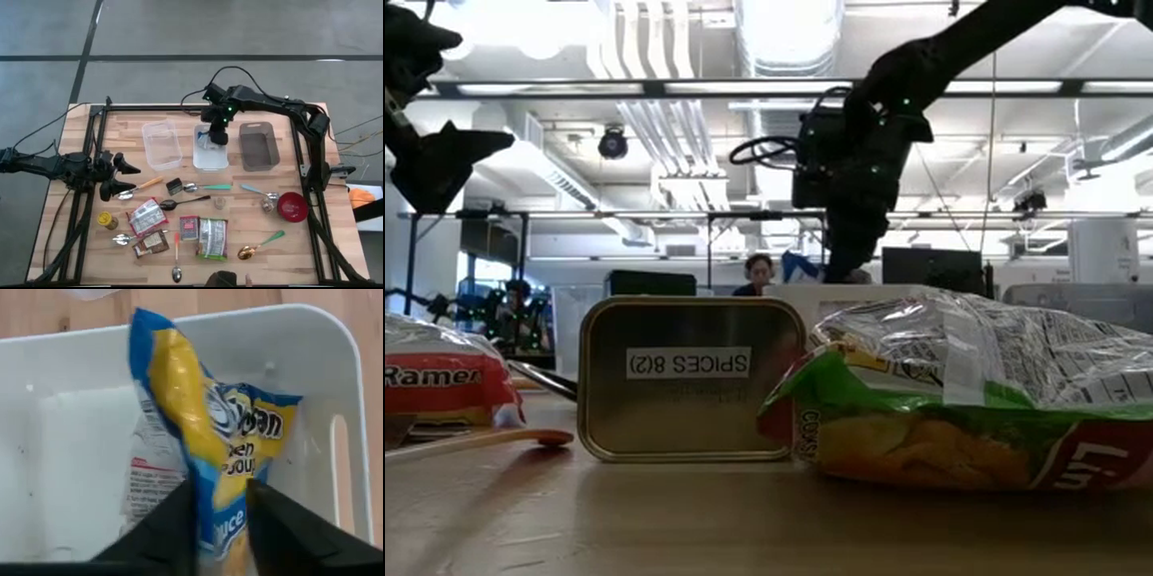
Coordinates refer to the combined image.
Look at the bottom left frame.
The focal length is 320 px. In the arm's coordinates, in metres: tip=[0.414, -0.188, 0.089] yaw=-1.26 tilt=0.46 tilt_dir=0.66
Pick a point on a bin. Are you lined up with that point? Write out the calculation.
Bin: at (0, 365)
Going straight down, the gripper lands at: (227, 497)
Offset right in the picture ≈ -0.115 m
Offset up in the picture ≈ 0.060 m
Picture right, in the arm's axes = (cos(yaw), sin(yaw)) = (cos(-1.26), sin(-1.26)) = (0.306, -0.952)
Picture up, in the arm's axes = (-sin(yaw), cos(yaw)) = (0.952, 0.306)
Move = offset right · picture right + offset up · picture up = -0.115 · (0.306, -0.952) + 0.060 · (0.952, 0.306) = (0.022, 0.128) m
Target = tip + move = (0.414, -0.188) + (0.022, 0.128) = (0.436, -0.060) m
Distance to move = √(0.022² + 0.128²) = 0.130 m
Lined up (within 0.02 m)? 0.130 ≥ 0.02, so no
